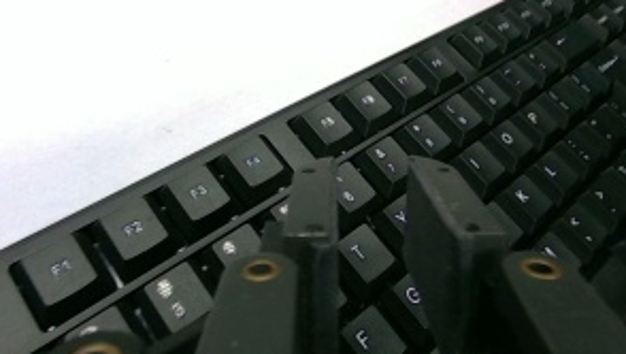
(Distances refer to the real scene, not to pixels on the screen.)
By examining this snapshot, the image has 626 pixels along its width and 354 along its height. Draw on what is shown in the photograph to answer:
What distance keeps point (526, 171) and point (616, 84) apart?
7.9cm

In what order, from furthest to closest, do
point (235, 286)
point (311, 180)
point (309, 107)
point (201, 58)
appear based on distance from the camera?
point (201, 58) → point (309, 107) → point (311, 180) → point (235, 286)

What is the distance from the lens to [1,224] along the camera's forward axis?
13.9 cm

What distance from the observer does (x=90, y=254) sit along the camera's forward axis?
11.9 cm

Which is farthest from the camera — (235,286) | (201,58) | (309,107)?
(201,58)

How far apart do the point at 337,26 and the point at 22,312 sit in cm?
16.3

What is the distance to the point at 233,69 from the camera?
18.7 centimetres

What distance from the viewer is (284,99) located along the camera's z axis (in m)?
0.184

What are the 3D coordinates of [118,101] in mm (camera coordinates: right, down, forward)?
(-70, -27, 169)

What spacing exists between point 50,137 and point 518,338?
0.501 ft

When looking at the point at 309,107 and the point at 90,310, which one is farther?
the point at 309,107

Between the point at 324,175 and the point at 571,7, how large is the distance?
0.642ft

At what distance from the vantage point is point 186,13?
7.80 inches

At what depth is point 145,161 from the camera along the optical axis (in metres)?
0.159

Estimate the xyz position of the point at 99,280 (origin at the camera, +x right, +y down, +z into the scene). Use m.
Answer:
(-0.052, 0.025, 0.115)

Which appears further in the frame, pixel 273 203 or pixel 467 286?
pixel 273 203

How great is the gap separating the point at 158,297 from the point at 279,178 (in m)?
0.047

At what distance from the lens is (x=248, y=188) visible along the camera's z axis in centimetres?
13.5

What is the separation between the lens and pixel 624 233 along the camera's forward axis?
0.159 metres

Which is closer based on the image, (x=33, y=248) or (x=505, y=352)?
(x=505, y=352)

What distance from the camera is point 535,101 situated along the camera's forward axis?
0.591 ft

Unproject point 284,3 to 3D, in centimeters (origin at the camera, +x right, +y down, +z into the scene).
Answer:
(-1.3, -8.1, 21.3)
